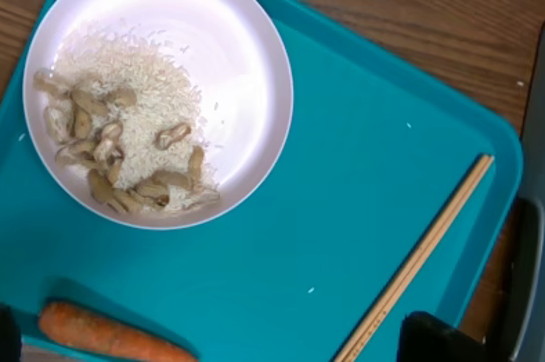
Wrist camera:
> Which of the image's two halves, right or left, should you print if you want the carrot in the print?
left
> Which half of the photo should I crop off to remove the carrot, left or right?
left
